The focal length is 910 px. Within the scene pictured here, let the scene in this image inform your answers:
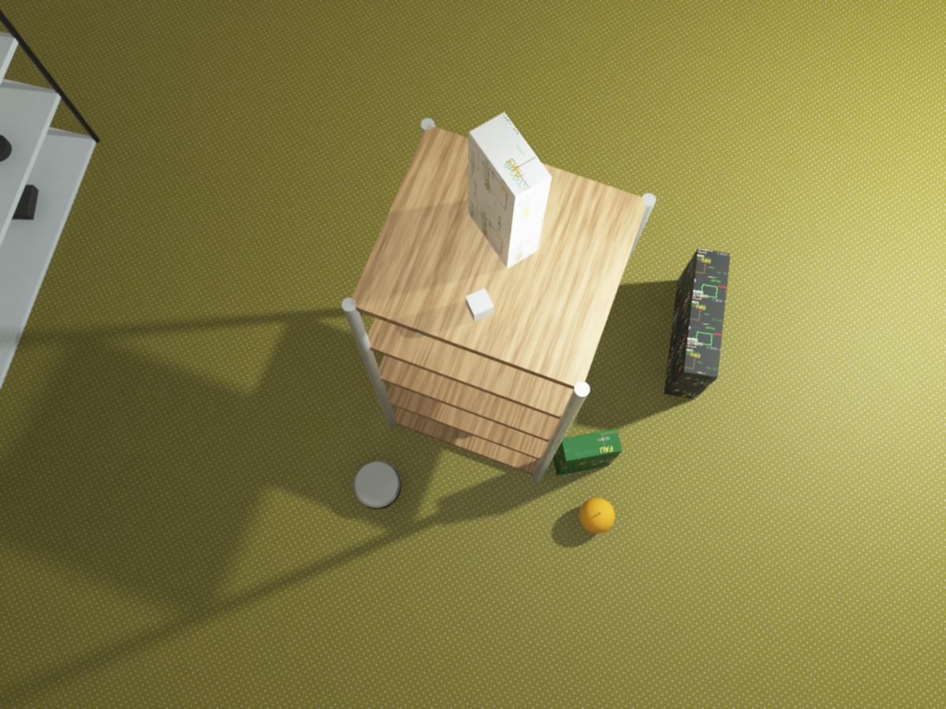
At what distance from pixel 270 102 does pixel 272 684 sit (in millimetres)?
1130

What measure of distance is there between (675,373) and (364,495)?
0.595 meters

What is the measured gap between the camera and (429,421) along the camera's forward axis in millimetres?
1680

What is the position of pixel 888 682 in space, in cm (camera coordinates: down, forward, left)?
(56.7, 157.5, -71.8)

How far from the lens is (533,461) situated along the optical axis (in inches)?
65.41

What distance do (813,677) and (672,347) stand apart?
24.51 inches

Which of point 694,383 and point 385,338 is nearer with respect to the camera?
point 385,338

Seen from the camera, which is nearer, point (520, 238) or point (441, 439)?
point (520, 238)

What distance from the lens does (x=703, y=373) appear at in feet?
5.116

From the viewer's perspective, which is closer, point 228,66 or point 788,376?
point 788,376

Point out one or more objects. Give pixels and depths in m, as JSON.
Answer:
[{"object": "box", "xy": [506, 189], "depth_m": 0.897}]

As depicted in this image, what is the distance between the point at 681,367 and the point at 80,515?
1.102 metres

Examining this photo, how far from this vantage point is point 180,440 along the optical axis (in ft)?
5.516

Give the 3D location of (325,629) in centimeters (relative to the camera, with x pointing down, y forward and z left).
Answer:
(48.0, 159.1, 25.6)

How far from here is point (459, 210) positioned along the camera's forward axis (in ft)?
3.564

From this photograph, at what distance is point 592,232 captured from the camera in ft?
3.544

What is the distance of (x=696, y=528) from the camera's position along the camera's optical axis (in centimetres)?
164.5

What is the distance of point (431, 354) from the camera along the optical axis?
120.7 centimetres
